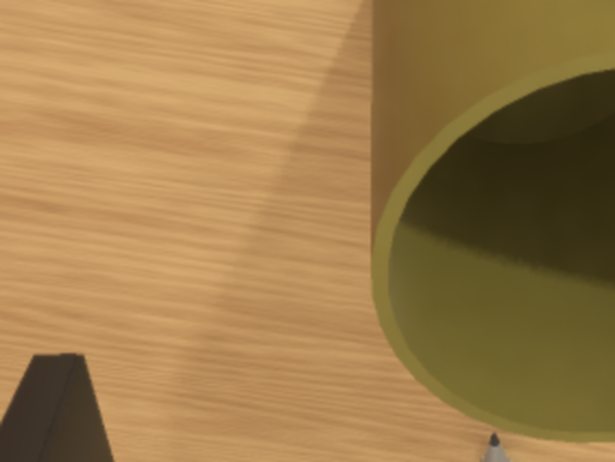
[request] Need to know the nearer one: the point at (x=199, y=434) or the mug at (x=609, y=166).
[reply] mug at (x=609, y=166)
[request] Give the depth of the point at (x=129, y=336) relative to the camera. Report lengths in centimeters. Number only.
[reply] 33
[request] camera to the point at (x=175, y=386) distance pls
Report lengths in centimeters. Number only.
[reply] 35
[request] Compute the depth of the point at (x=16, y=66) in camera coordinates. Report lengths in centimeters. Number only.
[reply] 27
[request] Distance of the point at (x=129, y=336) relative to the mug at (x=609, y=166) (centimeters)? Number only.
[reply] 18
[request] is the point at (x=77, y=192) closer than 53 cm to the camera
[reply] Yes.
